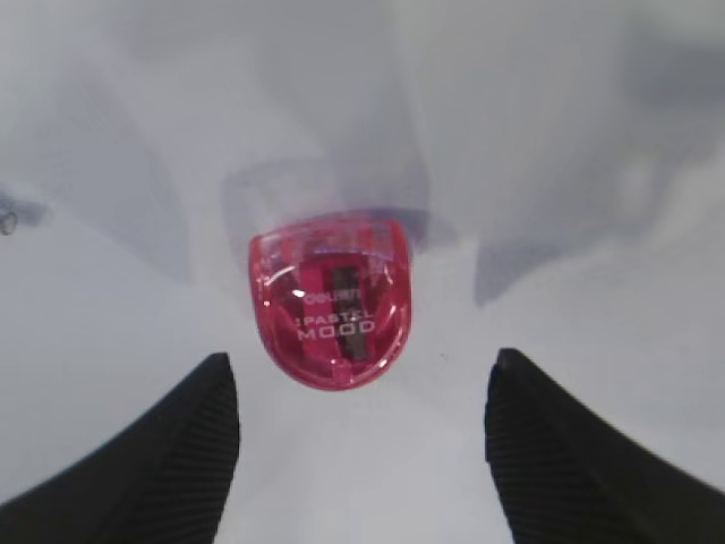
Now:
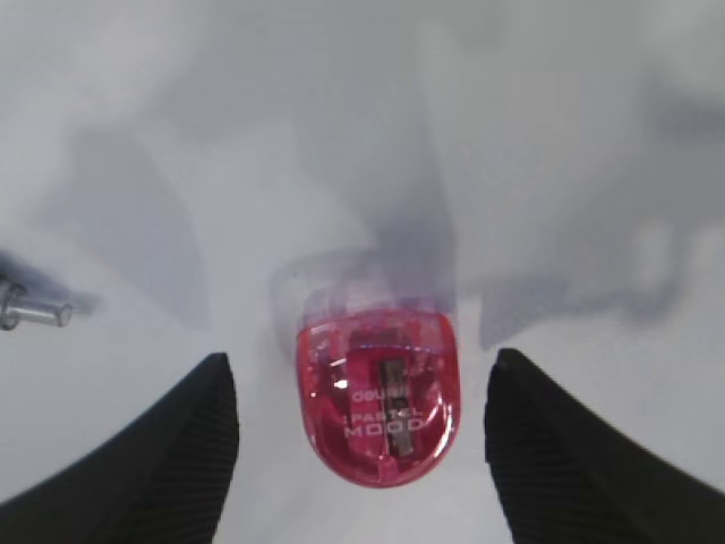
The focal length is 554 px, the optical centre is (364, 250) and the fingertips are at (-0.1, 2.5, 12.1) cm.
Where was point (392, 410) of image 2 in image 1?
[344, 312]
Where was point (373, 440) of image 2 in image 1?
[326, 343]
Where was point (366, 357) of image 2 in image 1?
[319, 263]
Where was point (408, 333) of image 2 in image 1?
[361, 240]
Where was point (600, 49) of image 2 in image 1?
out of view
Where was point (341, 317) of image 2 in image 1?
[293, 226]
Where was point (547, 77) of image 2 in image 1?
out of view
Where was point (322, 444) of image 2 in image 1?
[276, 348]
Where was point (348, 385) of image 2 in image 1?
[301, 291]
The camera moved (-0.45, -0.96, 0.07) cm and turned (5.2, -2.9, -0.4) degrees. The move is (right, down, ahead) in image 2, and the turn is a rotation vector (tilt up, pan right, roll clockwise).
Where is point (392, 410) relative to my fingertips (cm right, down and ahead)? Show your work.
Match in image 1: (344, 312)
Lens distortion: small
With the camera's turn undone = (344, 312) rotated by (-5.2, 2.9, 0.4) degrees = (371, 363)
Parallax in y = 363 − 410 = -47 px
Pixels from centre = 363 − 250 = 113 px
Depth = (focal length × move down − pixels from centre × move ahead) ÷ parallax = (554 × (-0.96) − 113 × 0.07) ÷ (-47) = (-531.84 − 7.91) ÷ (-47) = -539.75 ÷ (-47) = 11.5 cm
Right of the camera = (x − centre x) × depth ÷ focal length = (392 − 364) × 11.5 ÷ 554 = 0.6 cm
Down from the camera = (y − centre y) × depth ÷ focal length = (410 − 250) × 11.5 ÷ 554 = 3.3 cm
From the fingertips = (right, down, depth) − fingertips = (0.6, 3.3, 11.5) − (-0.1, 2.5, 12.1) = (0.7, 0.8, -0.6) cm
Between the fingers? yes
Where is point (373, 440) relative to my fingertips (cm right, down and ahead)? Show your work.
Match in image 1: (326, 343)
Lens distortion: small
With the camera's turn undone = (326, 343) rotated by (-5.2, 2.9, 0.4) degrees = (353, 395)
Parallax in y = 395 − 440 = -45 px
Pixels from centre = 395 − 250 = 145 px
Depth = (focal length × move down − pixels from centre × move ahead) ÷ parallax = (554 × (-0.96) − 145 × 0.07) ÷ (-45) = (-531.84 − 10.15) ÷ (-45) = -541.99 ÷ (-45) = 12.0 cm
Right of the camera = (x − centre x) × depth ÷ focal length = (373 − 364) × 12.0 ÷ 554 = 0.2 cm
Down from the camera = (y − centre y) × depth ÷ focal length = (440 − 250) × 12.0 ÷ 554 = 4.1 cm
From the fingertips = (right, down, depth) − fingertips = (0.2, 4.1, 12.0) − (-0.1, 2.5, 12.1) = (0.3, 1.6, -0.1) cm
Between the fingers? maybe
